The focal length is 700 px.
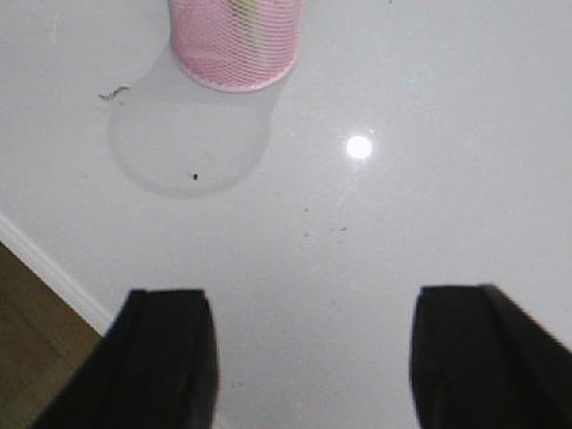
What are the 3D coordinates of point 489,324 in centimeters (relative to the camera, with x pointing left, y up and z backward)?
(-2.9, -1.6, -10.3)

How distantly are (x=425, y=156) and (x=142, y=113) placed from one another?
17.0 centimetres

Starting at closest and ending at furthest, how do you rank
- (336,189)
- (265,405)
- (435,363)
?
(435,363) < (265,405) < (336,189)

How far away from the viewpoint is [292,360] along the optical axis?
0.354 metres

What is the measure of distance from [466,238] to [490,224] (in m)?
0.018

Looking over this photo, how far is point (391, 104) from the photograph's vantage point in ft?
1.398

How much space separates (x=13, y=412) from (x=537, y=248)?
3.137ft

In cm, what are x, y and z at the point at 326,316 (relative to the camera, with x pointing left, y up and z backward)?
(-2.1, -5.2, -36.5)

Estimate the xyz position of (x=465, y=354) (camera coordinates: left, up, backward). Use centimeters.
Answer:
(-2.4, -1.9, -9.7)

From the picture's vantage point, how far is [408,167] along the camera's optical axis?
0.407 metres

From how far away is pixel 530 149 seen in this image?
0.419 m

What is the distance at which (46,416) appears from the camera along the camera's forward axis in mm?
87

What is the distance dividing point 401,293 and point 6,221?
0.213 metres

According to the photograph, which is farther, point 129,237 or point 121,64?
point 121,64

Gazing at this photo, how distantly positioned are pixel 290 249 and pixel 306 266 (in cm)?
1.3

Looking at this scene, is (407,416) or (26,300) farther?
(26,300)

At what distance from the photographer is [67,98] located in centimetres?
41.2

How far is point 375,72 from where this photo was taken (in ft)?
1.430

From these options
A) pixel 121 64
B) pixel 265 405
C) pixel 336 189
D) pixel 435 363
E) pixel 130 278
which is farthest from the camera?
pixel 121 64

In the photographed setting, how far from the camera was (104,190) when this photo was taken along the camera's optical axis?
0.388 metres

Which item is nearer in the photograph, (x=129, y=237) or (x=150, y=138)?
(x=129, y=237)

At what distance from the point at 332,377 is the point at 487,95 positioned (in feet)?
0.669

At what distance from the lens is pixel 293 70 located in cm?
43.2
